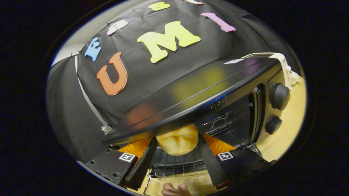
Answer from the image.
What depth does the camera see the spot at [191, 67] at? 44.8 centimeters.
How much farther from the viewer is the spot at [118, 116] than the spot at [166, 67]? 9.6 centimeters.
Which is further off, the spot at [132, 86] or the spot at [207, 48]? The spot at [132, 86].
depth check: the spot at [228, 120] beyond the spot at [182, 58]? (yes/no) No.
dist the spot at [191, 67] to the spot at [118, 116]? 64.4 centimeters.
